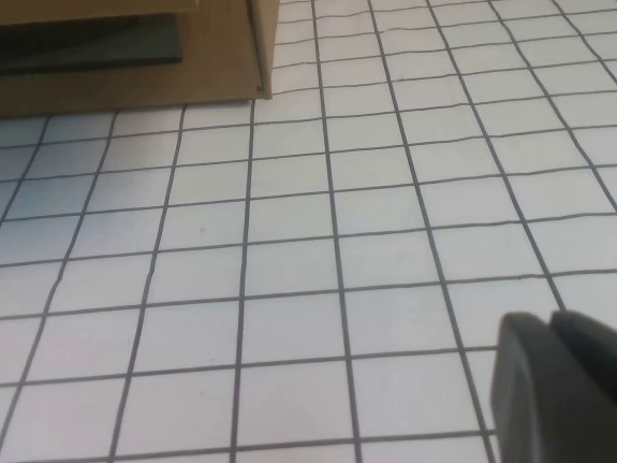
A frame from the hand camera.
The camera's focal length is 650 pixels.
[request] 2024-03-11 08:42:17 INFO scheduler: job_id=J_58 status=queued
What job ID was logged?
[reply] The logged job ID is J_58.
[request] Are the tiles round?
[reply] No, they're four-sided.
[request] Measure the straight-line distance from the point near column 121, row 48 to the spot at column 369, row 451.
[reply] 30.8 centimeters.
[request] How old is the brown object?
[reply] The photo can't show its age.
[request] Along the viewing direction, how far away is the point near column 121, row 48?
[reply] 42.6 centimeters.
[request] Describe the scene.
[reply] A white surface with a grid of dark lines fills most of the view. Part of a brown object with a dark recess is at the top left, and a blurry dark gray shape, probably part of the gripper, is at the bottom right.
